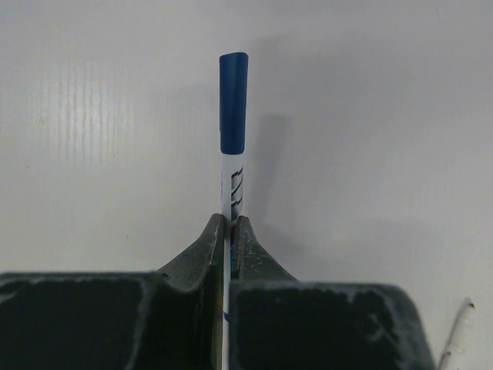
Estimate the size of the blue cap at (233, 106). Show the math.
True size ≈ 4.5 cm
Endpoints: (233, 53), (233, 154)
Apparent size = 154 - 53 = 101 px
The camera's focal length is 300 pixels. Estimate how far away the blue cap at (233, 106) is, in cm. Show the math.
Distance = focal length × true size / apparent size = 300 × 4.5 / 101 = 13.4 cm
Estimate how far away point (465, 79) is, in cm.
19.2
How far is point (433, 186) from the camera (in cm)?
18.9
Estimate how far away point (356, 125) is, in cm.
18.5
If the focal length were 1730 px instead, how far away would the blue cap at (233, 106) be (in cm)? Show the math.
Distance = focal length × true size / apparent size = 1730 × 4.5 / 101 = 77.1 cm
